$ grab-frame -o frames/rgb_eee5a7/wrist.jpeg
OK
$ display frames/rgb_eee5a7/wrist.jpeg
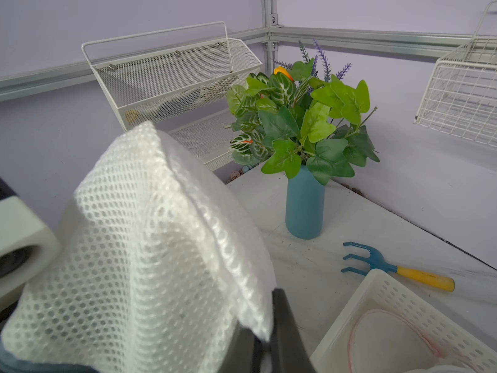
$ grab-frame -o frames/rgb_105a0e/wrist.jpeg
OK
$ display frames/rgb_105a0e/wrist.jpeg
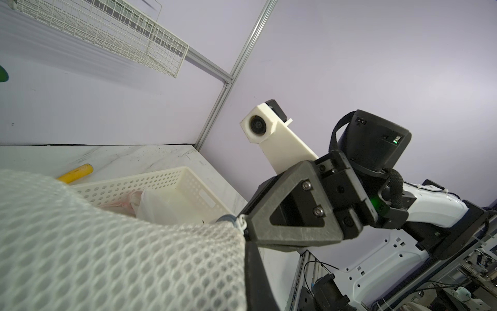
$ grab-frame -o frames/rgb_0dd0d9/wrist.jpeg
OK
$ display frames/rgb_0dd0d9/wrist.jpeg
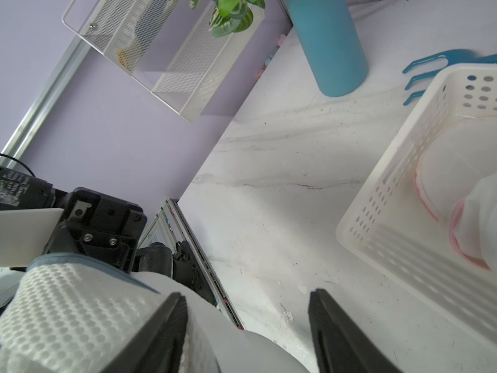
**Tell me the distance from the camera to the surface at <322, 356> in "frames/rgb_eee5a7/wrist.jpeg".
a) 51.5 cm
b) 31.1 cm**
b)

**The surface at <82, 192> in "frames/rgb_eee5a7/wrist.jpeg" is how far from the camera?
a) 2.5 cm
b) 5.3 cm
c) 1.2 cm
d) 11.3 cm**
d)

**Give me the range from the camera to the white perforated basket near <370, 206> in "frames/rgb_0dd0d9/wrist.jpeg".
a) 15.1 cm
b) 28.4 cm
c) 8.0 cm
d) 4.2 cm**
b)

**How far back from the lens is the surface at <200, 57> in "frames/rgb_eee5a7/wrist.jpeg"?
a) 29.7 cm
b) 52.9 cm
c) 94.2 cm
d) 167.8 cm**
b)

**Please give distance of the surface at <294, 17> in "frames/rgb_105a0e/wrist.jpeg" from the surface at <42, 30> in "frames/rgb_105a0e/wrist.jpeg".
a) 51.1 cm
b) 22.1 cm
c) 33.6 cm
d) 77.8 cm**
d)

